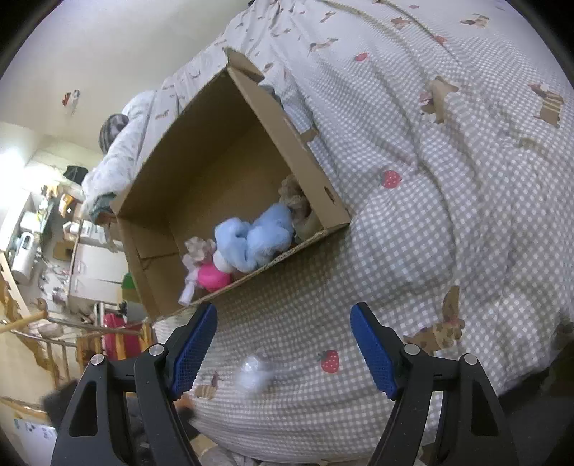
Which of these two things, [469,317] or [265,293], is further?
[265,293]

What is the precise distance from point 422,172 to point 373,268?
0.10m

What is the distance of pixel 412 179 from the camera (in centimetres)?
17.0

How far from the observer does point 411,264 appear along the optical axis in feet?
0.48

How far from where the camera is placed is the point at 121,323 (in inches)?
60.88

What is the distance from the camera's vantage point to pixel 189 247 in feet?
0.94

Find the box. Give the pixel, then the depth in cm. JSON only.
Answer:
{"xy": [222, 172], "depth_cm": 28.9}

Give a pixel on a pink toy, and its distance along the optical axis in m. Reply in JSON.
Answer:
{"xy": [212, 278], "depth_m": 0.274}

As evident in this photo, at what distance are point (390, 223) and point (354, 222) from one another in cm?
3.3

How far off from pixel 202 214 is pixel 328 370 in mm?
269

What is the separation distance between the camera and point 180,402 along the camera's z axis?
0.972 ft

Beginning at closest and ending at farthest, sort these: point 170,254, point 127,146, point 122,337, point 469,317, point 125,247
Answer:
point 469,317 < point 125,247 < point 170,254 < point 127,146 < point 122,337

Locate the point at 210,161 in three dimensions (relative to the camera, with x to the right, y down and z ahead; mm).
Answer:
(-108, -126, 289)

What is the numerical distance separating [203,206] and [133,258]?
13.7 centimetres

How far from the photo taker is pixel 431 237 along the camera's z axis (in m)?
0.14

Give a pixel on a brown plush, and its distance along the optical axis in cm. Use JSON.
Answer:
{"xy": [294, 197], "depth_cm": 22.1}

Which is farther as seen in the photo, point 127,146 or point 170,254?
point 127,146

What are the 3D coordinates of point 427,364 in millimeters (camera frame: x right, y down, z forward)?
(53, 43, 61)

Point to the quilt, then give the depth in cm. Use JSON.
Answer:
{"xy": [448, 179], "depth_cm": 13.3}

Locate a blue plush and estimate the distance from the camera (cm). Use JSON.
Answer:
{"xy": [258, 237], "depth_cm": 19.8}

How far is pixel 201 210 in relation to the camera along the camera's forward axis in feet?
1.04

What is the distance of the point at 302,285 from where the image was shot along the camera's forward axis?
20.8 cm
